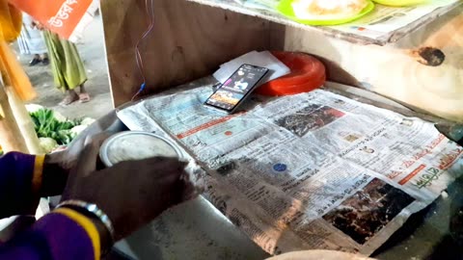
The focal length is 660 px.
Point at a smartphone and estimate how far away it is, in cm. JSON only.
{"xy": [236, 88], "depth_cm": 141.2}
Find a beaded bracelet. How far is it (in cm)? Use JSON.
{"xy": [91, 211], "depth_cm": 98.1}
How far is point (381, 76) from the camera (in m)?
1.398
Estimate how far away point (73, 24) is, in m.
1.314
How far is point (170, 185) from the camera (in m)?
1.053
